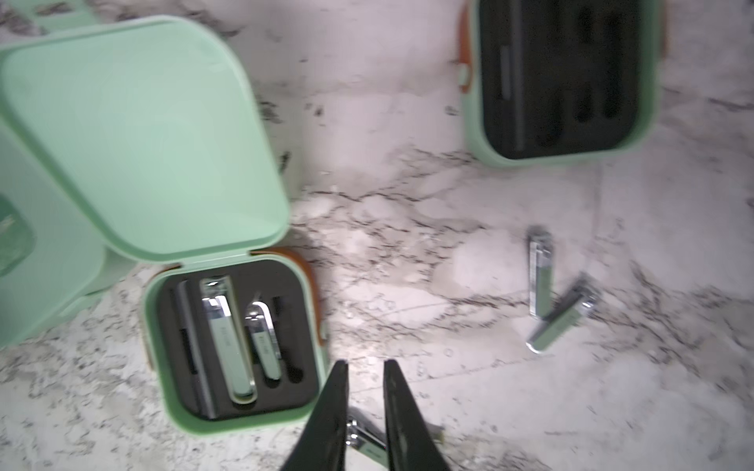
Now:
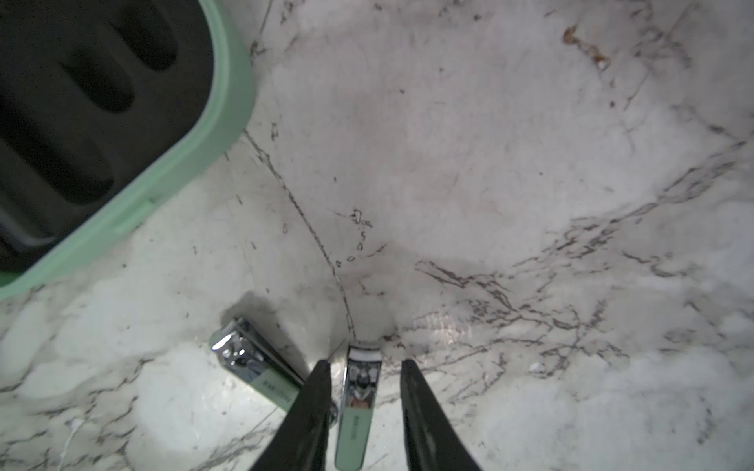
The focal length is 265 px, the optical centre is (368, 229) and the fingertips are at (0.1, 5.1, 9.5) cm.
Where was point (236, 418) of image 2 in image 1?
[498, 285]
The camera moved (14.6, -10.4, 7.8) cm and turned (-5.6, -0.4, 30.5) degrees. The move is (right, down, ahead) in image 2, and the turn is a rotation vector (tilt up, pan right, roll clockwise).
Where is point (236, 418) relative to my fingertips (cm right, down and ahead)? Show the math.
In image 1: (498, 285)
Lens distortion: small
Without the rotation = (498, 285) rotated by (5.6, 0.4, -30.5) degrees = (504, 186)
Shift in x = 504 − 236 = 268 px
Pixels from centre = 504 − 368 = 136 px
Depth = (focal length × move right − pixels from centre × move ahead) ÷ shift = (265 × 14.6 − 136 × 7.8) ÷ 268 = (3869 − 1060.8) ÷ 268 = 2808.2 ÷ 268 = 10.5 cm
Right of the camera ≈ -5.2 cm
Down from the camera ≈ 7.0 cm
From the fingertips = (right, down, depth) − fingertips = (-5.2, 7.0, 10.5) − (0.1, 5.1, 9.5) = (-5.3, 1.9, 1.0) cm
Between the fingers? no
